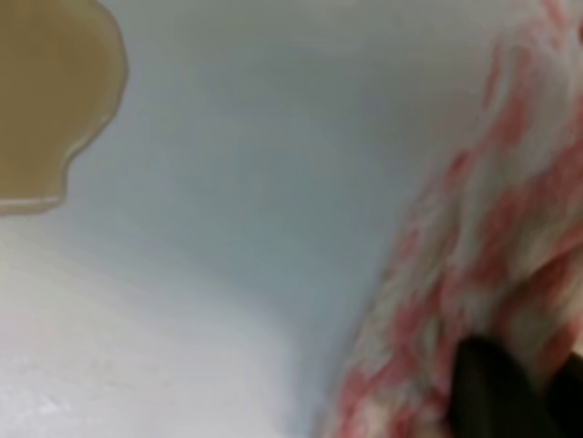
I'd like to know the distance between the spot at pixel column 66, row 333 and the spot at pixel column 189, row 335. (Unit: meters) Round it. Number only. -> 0.04
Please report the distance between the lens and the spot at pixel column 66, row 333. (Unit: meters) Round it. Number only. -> 0.14
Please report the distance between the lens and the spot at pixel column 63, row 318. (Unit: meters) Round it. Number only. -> 0.13
